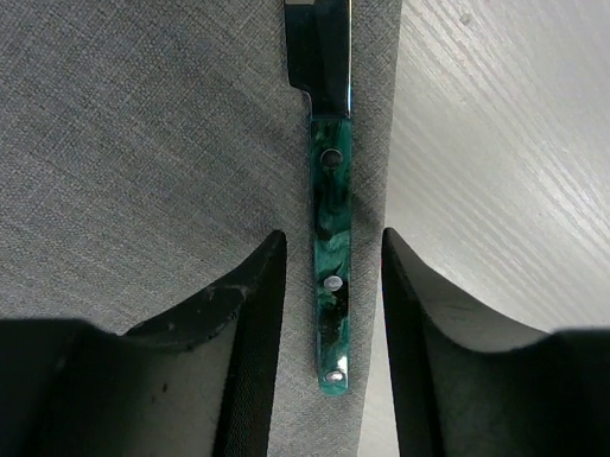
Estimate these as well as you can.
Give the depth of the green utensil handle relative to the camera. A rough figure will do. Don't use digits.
thirteen centimetres

